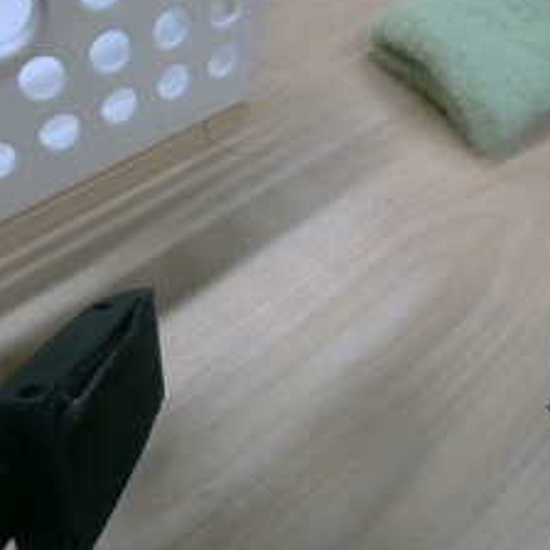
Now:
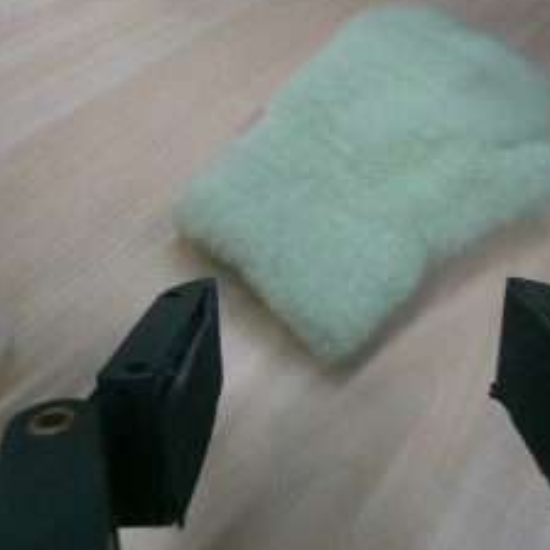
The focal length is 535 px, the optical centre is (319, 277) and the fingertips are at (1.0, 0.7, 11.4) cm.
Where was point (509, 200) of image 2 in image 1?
out of view
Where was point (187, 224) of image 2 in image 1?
[391, 29]
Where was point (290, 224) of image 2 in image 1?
[469, 39]
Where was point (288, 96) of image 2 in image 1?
out of view
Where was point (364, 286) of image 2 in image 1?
[519, 91]
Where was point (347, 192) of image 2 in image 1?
[511, 27]
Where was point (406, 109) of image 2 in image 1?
out of view
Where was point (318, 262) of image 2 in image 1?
[489, 66]
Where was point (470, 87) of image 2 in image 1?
out of view
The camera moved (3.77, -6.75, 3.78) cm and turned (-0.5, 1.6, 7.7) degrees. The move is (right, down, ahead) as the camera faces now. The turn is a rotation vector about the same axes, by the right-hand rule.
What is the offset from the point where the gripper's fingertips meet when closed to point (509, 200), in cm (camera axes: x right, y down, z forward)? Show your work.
In image 1: out of view, so can't triangulate
Depth ≈ 13.8 cm
Right of the camera = (x - centre x) * depth / focal length = (509 - 319) * 13.8 / 535 = 4.9 cm
Down from the camera = (y - centre y) * depth / focal length = (200 - 277) * 13.8 / 535 = -2.0 cm
Offset = (right, down, depth) - fingertips = (4.9, -2.0, 13.8) - (1.0, 0.7, 11.4) = (3.9, -2.7, 2.4) cm
Would closing now pinch that exact spot? no
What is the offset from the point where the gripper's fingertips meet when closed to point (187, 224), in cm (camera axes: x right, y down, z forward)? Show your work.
In image 1: (391, 29)
Lens distortion: small
Corrected for the turn = (391, 29) rotated by (0.5, -1.6, -7.7) degrees = (342, 18)
Disparity in y = 18 - 224 = -206 px
Pixels from centre = 18 - 277 = -259 px
Depth = (focal length * move down - pixels from centre * move ahead) / disparity = (535 * (-6.75) - (-259) * 3.78) / (-206) = (-3611.25 - (-979.02)) / (-206) = -2632.23 / (-206) = 12.8 cm
Right of the camera = (x - centre x) * depth / focal length = (187 - 319) * 12.8 / 535 = -3.2 cm
Down from the camera = (y - centre y) * depth / focal length = (224 - 277) * 12.8 / 535 = -1.3 cm
Offset = (right, down, depth) - fingertips = (-3.2, -1.3, 12.8) - (1.0, 0.7, 11.4) = (-4.2, -2.0, 1.4) cm
Would closing now pinch that exact spot? no
